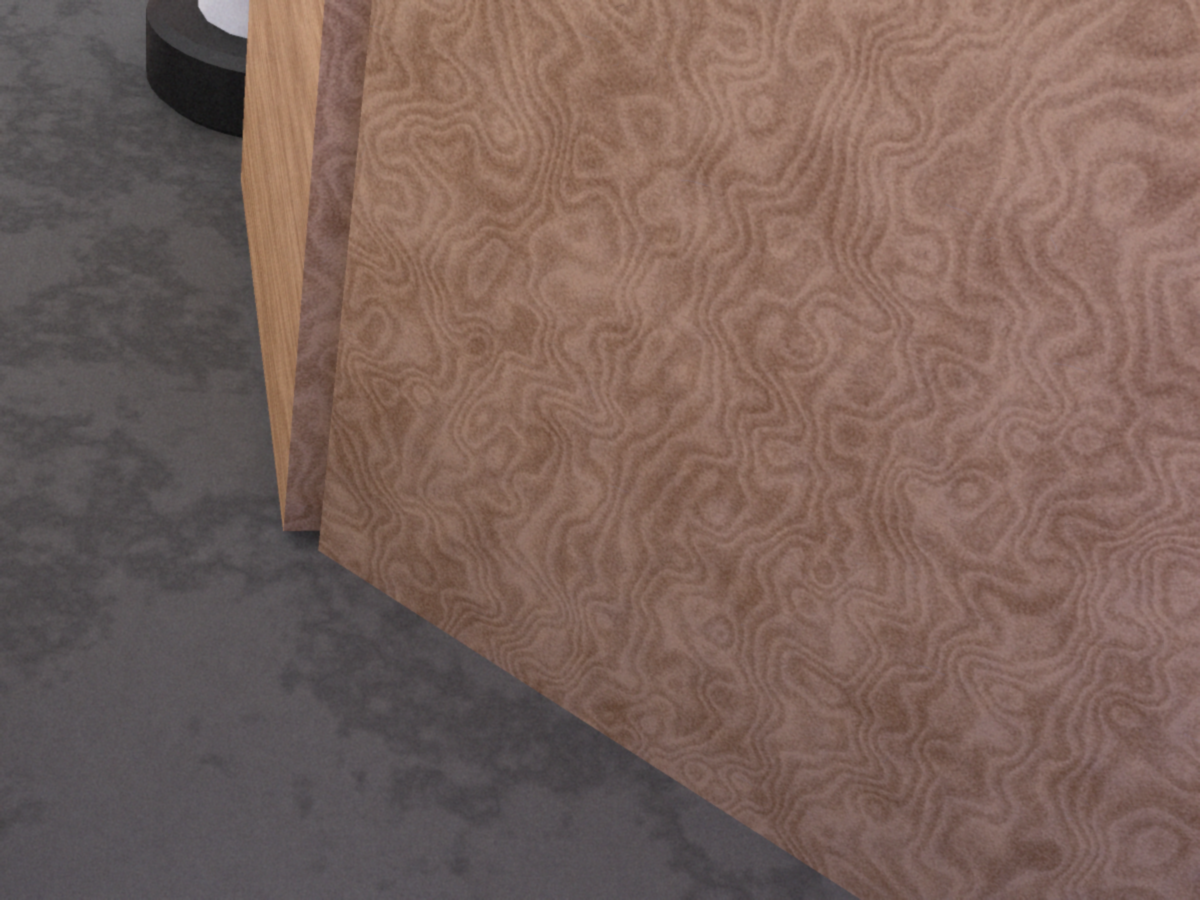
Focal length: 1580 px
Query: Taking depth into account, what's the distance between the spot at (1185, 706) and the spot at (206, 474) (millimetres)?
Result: roughly 291 mm
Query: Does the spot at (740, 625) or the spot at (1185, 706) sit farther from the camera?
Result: That would be the spot at (740, 625).
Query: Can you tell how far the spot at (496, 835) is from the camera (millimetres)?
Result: Its depth is about 400 mm.
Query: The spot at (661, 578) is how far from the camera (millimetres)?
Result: 392 mm from the camera.
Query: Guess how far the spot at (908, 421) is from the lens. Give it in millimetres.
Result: It's roughly 330 mm from the lens.
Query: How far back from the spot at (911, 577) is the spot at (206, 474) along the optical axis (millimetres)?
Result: Roughly 134 mm farther from the camera.
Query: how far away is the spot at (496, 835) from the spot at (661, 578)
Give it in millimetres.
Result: About 78 mm, straight-line.
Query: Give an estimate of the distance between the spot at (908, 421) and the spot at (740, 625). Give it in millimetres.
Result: It's about 79 mm.
